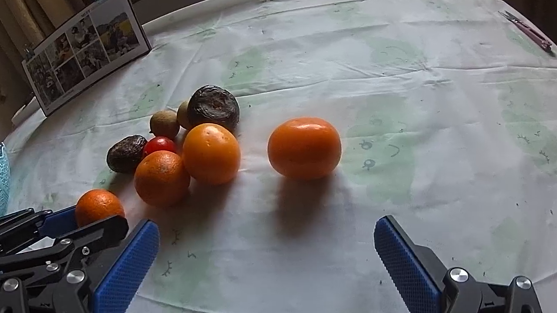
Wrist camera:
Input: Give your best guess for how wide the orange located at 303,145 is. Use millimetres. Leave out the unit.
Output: 41
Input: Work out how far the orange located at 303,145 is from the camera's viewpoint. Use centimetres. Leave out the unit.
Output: 13.9
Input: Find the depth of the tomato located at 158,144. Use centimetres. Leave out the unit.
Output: 19.2
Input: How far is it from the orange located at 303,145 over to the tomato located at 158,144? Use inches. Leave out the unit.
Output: 4.5
